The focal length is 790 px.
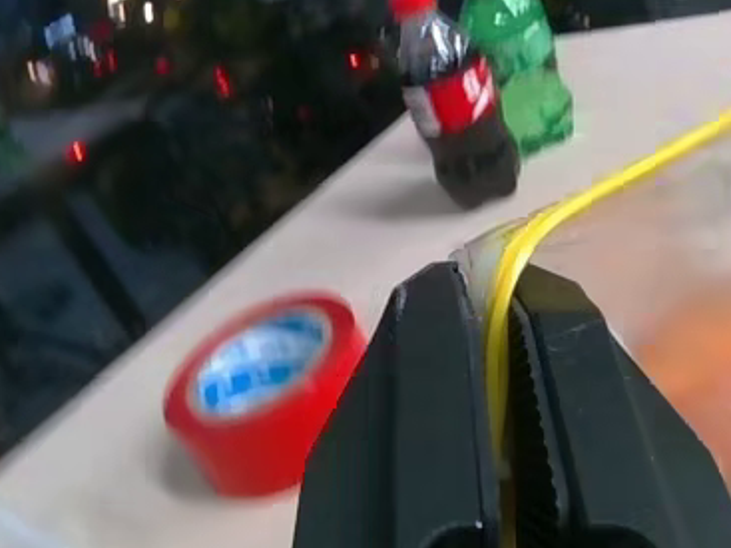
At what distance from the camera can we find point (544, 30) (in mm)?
535

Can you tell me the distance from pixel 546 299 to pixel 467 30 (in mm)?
491

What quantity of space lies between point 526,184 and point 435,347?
0.484 meters

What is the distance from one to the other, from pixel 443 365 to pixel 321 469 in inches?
0.55

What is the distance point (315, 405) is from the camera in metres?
0.380

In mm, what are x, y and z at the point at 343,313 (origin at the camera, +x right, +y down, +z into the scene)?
(-11, 21, 417)

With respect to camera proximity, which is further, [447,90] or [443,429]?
[447,90]

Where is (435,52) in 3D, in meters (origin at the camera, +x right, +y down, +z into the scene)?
(0.044, -0.141, 0.491)

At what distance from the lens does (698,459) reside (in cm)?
6.5

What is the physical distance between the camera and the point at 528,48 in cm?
52.9

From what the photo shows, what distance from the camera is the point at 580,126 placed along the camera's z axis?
22.65 inches

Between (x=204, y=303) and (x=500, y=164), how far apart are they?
10.00 inches

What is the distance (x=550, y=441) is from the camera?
0.065 m

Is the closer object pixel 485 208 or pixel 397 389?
pixel 397 389

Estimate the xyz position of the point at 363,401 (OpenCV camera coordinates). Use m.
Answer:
(0.000, 0.012, 0.073)

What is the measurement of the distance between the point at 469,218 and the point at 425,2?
14.7cm

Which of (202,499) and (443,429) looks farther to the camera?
(202,499)

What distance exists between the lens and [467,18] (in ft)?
1.757

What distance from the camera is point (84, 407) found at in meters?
0.552

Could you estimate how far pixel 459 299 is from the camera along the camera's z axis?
0.080 meters

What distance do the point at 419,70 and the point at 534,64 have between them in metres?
0.094
